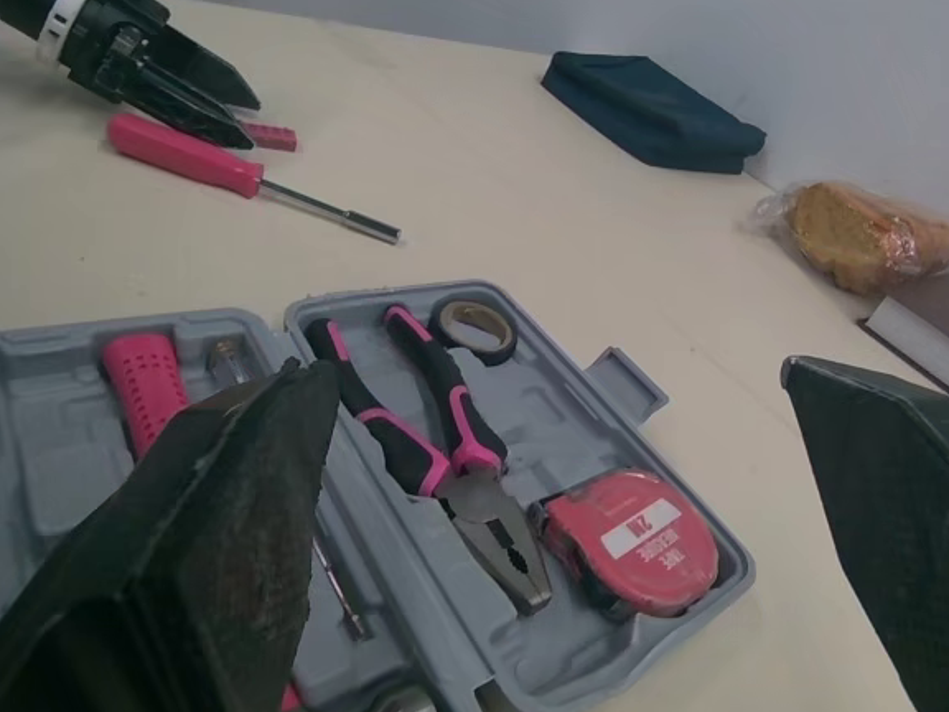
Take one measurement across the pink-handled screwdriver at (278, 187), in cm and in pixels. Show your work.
True size ≈ 16.9 cm
Endpoints: (109, 127), (399, 231)
Apparent size = √((399 − 109)² + (231 − 127)²) = 308 px
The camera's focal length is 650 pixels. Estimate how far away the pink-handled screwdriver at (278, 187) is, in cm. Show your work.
Depth = focal length × true size / apparent size = 650 × 16.9 / 308 = 35.7 cm
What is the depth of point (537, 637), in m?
0.211
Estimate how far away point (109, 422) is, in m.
0.219
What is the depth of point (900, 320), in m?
0.519
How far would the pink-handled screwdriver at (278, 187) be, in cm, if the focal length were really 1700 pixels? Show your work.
Depth = focal length × true size / apparent size = 1700 × 16.9 / 308 = 93.3 cm
